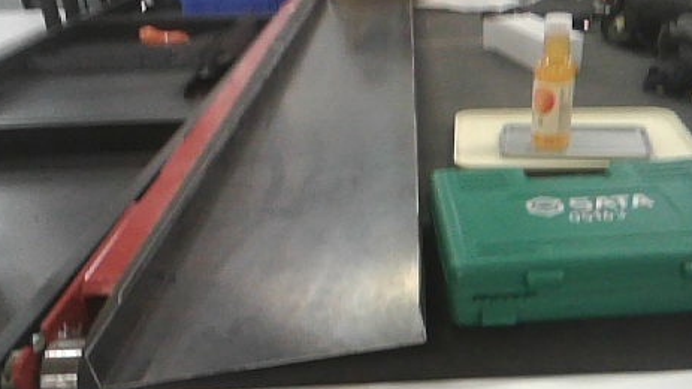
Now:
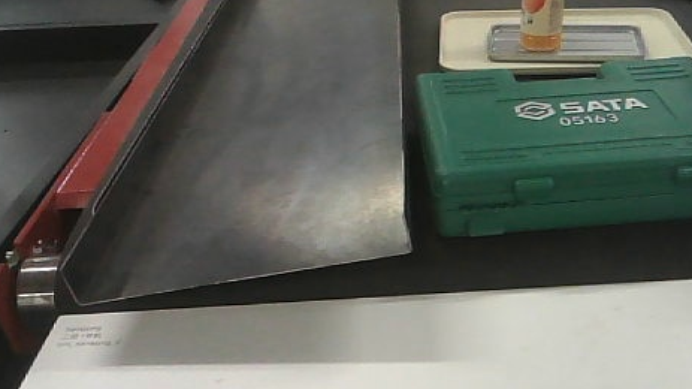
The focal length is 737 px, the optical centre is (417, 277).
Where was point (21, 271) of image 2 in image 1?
[46, 355]
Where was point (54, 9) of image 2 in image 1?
[88, 105]
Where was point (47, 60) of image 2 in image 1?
[78, 153]
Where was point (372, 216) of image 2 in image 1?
[388, 305]
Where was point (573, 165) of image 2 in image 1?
[583, 258]
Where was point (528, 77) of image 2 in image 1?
[538, 173]
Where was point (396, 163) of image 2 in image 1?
[412, 255]
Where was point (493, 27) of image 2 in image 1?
[505, 127]
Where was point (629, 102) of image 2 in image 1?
[636, 198]
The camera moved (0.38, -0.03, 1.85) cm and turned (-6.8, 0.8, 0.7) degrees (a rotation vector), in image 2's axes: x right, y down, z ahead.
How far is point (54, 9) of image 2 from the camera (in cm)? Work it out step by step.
In image 1: (88, 105)
Lens distortion: small
With the camera's turn undone = (88, 105) rotated by (6.8, -0.8, -0.7) degrees = (61, 13)
Disparity in x = 61 - 54 = 7 px, too small to triangulate
Depth ≈ 176.6 cm
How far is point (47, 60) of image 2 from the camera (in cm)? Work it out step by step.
In image 1: (78, 153)
Lens distortion: small
With the camera's turn undone = (78, 153) rotated by (6.8, -0.8, -0.7) degrees = (54, 64)
Disparity in x = 54 - 47 = 7 px, too small to triangulate
Depth ≈ 144.9 cm
